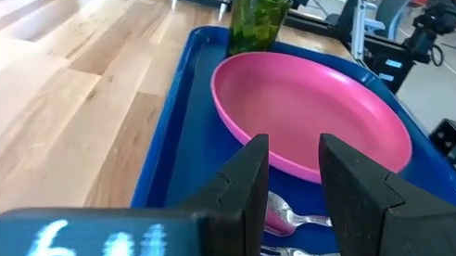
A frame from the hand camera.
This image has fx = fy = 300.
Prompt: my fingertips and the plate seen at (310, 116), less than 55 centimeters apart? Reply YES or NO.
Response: YES.

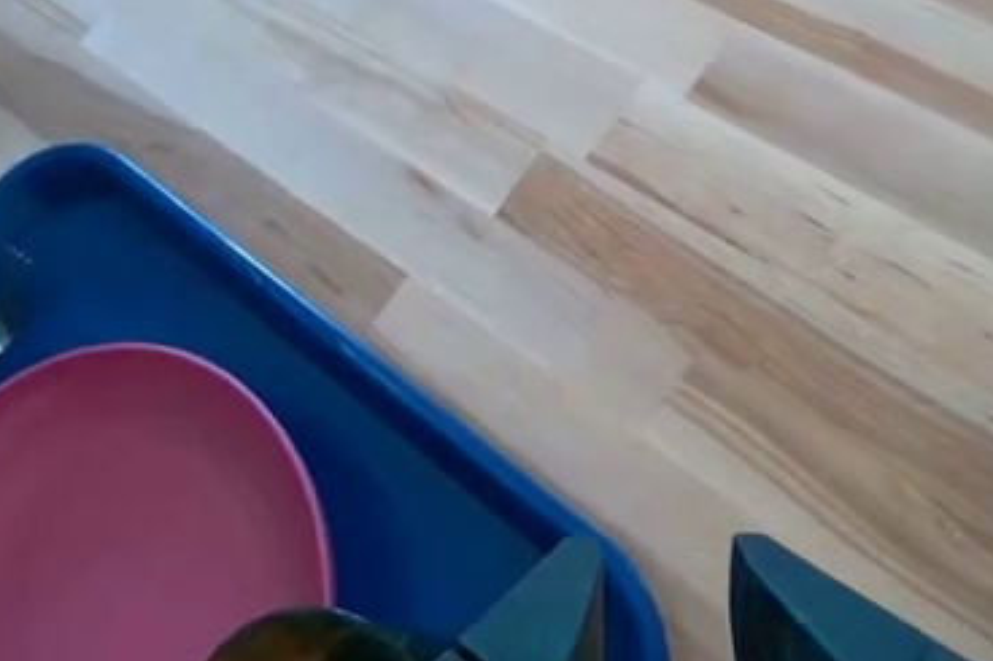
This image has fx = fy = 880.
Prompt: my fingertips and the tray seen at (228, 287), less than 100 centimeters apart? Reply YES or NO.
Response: YES.

